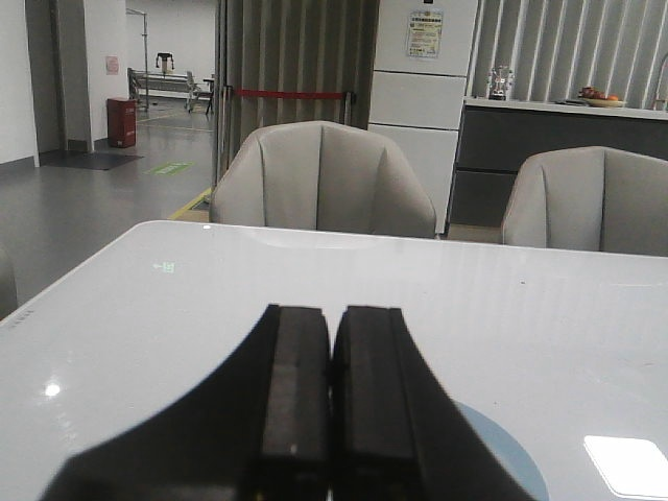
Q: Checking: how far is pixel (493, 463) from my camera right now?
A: 7.2 cm
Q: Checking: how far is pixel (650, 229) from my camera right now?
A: 108.0 cm
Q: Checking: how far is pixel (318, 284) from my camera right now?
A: 68.6 cm
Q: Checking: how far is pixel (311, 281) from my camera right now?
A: 69.6 cm
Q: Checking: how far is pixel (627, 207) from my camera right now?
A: 108.9 cm
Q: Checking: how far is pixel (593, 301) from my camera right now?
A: 69.4 cm
